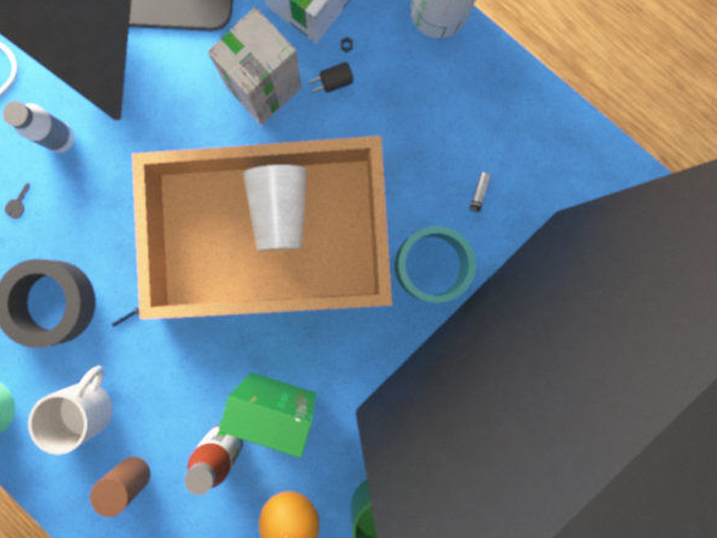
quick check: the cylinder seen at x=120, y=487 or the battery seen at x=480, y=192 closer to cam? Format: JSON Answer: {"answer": "cylinder"}
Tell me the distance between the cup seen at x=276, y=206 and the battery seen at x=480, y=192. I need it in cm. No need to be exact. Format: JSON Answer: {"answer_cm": 26}
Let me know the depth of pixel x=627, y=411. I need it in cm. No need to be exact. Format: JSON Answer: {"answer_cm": 27}
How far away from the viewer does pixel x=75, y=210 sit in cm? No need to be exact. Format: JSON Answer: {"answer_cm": 73}
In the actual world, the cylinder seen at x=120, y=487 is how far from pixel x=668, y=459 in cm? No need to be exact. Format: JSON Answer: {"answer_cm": 59}
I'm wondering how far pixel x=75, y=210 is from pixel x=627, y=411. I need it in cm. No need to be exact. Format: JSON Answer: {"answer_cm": 70}
